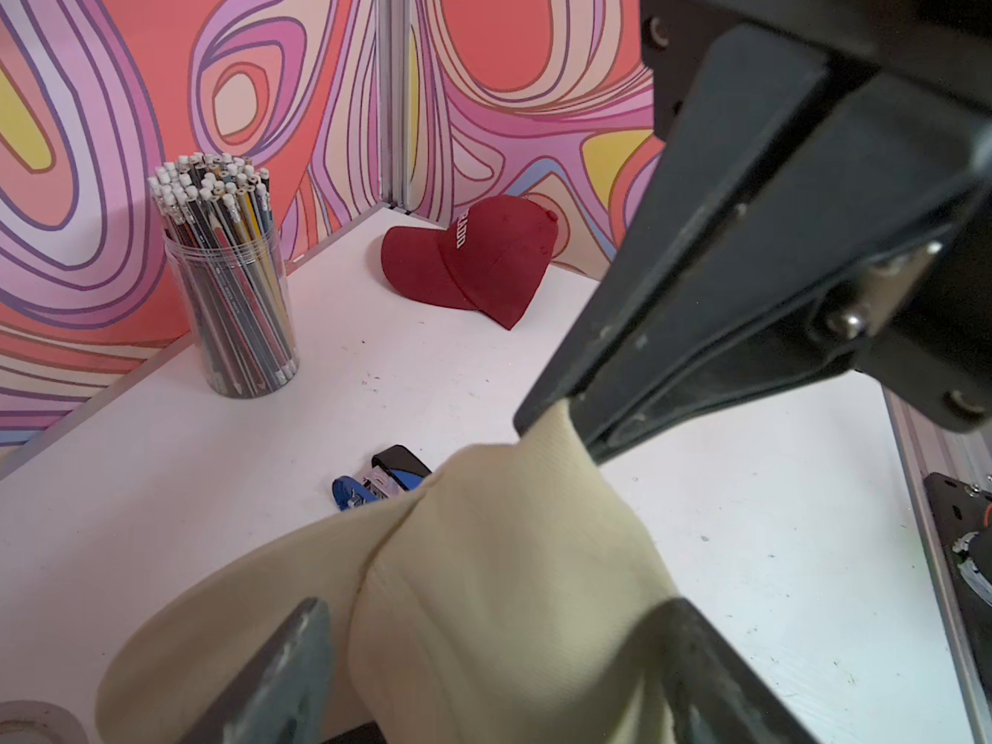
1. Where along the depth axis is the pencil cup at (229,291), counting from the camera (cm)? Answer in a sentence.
The pencil cup at (229,291) lies at roughly 40.4 cm from the camera.
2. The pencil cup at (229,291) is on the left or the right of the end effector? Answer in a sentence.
In this image, the pencil cup at (229,291) sits on the gripper's left.
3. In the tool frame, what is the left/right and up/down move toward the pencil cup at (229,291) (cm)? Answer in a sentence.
The alignment correction needed for the pencil cup at (229,291) in the tool frame is 21.1 cm to the left and 5.9 cm down.
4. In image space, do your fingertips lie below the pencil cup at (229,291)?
Yes.
